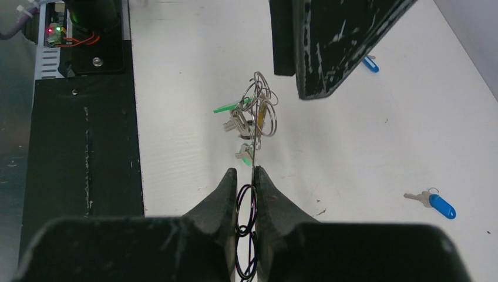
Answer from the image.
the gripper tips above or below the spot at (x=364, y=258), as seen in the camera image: above
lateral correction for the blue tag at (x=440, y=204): 29.6 centimeters right
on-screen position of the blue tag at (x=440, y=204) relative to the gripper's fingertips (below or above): below
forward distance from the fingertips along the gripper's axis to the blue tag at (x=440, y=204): 9.3 centimeters
